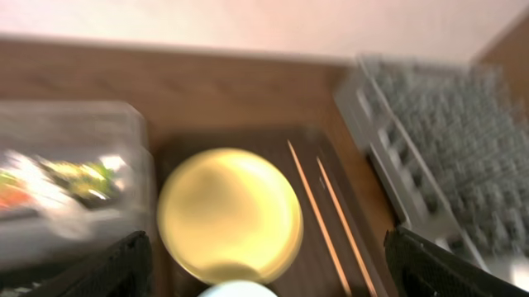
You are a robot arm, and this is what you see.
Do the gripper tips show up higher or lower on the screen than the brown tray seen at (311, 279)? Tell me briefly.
In the image, the gripper tips appear higher than the brown tray seen at (311, 279).
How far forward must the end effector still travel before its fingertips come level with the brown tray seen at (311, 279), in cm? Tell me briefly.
Close to 16.7 cm.
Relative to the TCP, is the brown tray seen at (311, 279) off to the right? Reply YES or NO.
YES
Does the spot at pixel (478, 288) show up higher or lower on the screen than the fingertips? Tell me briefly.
In the photo, the spot at pixel (478, 288) appears lower than the fingertips.
